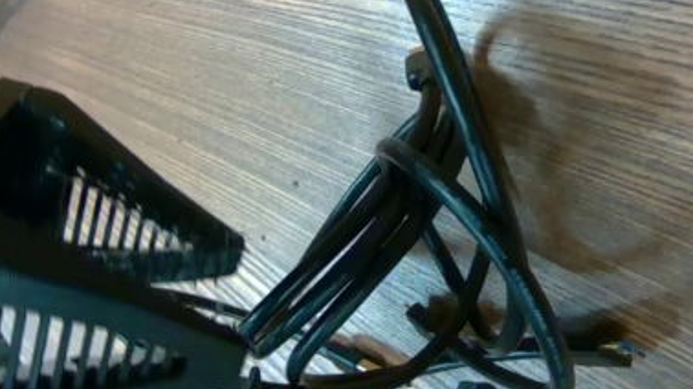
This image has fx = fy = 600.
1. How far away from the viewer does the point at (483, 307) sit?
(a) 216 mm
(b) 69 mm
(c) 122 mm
a
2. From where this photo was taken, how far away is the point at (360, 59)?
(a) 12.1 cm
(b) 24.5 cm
b
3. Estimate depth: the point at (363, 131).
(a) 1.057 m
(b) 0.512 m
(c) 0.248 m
c
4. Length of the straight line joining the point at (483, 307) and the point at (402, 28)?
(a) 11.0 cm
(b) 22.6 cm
a
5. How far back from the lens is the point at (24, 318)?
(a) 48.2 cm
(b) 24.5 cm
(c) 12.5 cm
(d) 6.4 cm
c
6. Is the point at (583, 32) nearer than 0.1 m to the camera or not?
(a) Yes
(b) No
b
